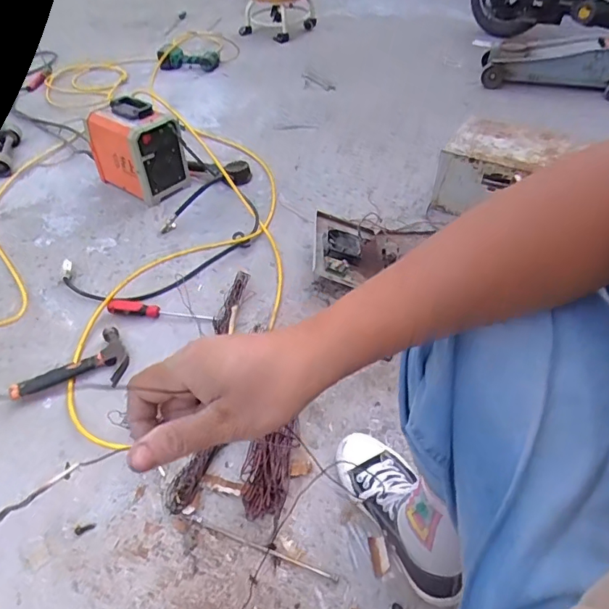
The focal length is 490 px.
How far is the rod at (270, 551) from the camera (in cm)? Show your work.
Edge pixels: (184, 515), (337, 581)
True span: about 23.6 cm
Span in the image = sqrt((337 - 184)^2 + (581 - 515)^2) = 167 px
Depth = focal length * true span / span in the image = 490 * 23.6 / 167 = 69.2 cm
